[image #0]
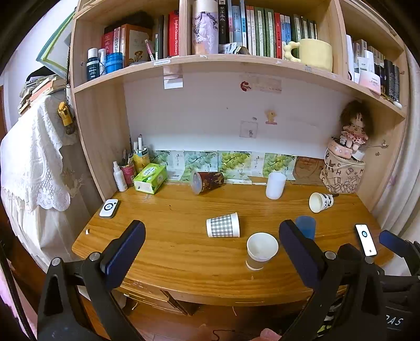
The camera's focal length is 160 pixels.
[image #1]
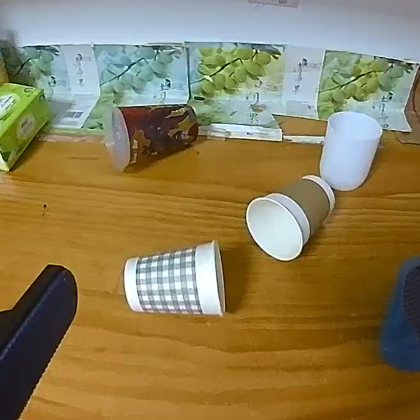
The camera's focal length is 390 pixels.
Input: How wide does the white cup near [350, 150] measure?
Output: 2.5in.
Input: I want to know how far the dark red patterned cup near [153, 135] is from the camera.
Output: 19.1in.
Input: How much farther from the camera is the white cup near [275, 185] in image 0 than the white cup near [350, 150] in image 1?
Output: 3.6in.
